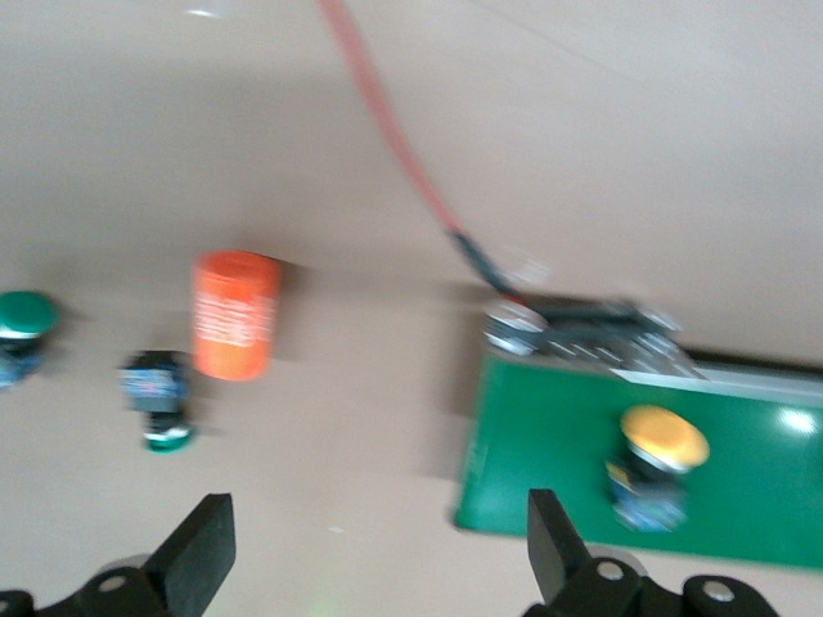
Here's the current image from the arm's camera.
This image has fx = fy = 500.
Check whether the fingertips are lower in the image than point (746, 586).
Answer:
No.
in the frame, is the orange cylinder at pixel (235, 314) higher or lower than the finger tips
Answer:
Higher.
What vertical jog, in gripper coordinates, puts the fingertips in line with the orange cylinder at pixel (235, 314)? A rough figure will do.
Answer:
Up by 5 cm.
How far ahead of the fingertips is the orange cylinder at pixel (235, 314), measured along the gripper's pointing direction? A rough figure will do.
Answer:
16 cm.
